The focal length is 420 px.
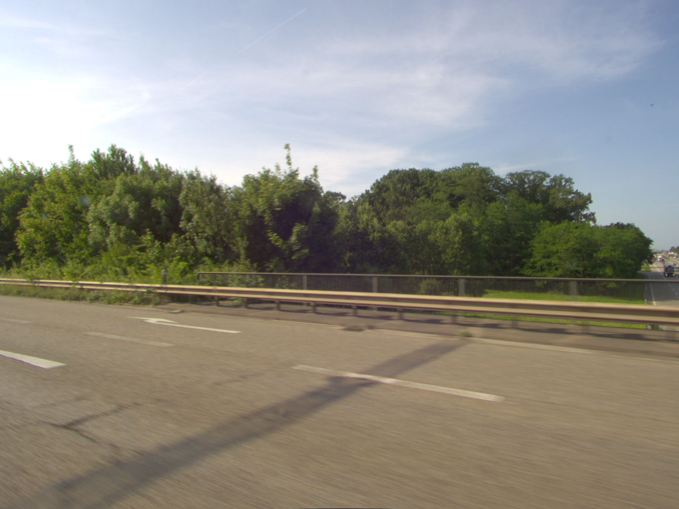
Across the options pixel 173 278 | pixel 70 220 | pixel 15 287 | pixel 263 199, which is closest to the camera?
pixel 173 278

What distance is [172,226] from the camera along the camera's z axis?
21690mm

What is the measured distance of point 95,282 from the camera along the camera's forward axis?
1751 centimetres

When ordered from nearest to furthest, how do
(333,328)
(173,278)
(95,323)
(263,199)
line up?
(333,328) → (95,323) → (173,278) → (263,199)

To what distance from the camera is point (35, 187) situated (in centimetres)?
2876

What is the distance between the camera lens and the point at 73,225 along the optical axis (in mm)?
23075

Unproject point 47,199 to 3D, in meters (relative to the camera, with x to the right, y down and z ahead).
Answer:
(-19.74, -3.57, 28.41)

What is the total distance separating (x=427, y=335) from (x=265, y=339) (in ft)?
11.1

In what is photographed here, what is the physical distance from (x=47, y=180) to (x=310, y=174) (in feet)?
60.8

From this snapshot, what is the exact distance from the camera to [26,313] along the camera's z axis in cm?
1274

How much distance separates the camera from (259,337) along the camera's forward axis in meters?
8.54

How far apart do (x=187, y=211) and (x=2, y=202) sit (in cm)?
1549

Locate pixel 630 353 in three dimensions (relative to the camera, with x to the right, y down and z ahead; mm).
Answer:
(5000, 1645, 7089)

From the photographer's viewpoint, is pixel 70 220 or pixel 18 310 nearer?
pixel 18 310

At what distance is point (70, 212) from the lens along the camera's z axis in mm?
23861

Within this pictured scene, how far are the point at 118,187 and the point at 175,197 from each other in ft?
9.25

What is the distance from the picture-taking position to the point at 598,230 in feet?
255

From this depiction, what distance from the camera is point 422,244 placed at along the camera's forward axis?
223 feet

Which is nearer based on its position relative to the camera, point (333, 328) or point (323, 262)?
point (333, 328)

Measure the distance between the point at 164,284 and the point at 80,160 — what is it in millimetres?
18222

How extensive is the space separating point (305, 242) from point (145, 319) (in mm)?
7836

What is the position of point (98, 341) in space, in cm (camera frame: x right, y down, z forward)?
(-472, 165, 819)

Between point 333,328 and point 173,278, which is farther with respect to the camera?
point 173,278
